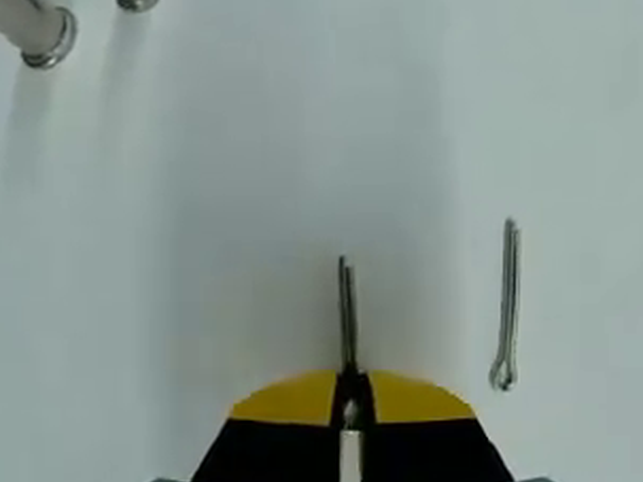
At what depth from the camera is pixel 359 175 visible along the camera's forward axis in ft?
0.433

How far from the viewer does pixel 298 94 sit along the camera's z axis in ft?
0.438

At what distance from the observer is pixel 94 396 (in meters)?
0.129

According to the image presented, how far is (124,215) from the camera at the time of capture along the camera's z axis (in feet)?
0.431

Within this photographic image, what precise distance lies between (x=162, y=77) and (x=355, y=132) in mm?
66

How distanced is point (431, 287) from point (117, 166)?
10.4cm

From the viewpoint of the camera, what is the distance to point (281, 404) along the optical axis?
3.68 inches

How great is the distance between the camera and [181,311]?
0.130 m

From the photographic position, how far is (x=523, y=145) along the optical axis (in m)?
0.133

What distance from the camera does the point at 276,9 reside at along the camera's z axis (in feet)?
0.443

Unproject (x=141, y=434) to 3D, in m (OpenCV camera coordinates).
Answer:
(-0.057, 0.064, 0.128)

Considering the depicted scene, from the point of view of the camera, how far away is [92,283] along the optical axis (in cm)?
13.0

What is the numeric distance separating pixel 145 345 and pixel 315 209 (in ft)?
0.221

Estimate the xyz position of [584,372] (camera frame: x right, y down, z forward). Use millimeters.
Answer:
(87, 47, 129)

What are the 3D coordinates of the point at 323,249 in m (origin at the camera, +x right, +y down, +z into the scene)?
(0.001, 0.003, 0.131)

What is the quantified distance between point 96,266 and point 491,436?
13.6cm

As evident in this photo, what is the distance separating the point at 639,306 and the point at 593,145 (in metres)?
0.060

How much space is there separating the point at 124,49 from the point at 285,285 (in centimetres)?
9.7
